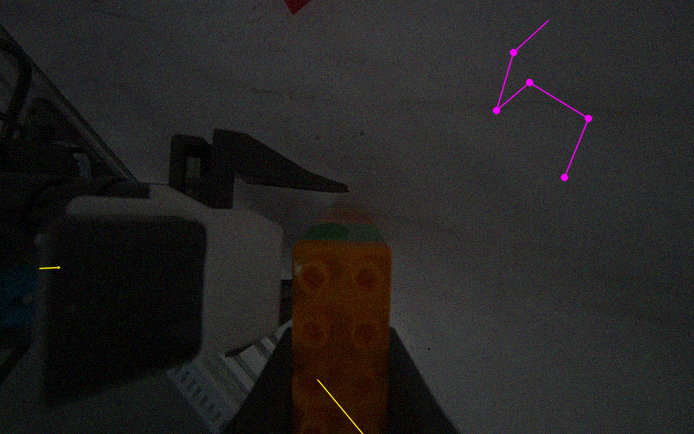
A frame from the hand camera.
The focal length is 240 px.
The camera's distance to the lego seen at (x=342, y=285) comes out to 76 millimeters.
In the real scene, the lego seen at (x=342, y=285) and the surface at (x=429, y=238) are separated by 141 millimeters, point to point.
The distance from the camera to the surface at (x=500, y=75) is 179 millimeters.
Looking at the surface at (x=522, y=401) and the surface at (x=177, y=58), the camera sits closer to the surface at (x=522, y=401).
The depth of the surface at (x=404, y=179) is 199 millimeters.
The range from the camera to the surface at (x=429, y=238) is 197 millimeters.
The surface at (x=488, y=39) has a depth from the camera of 180 millimeters.
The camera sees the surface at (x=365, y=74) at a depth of 201 millimeters.
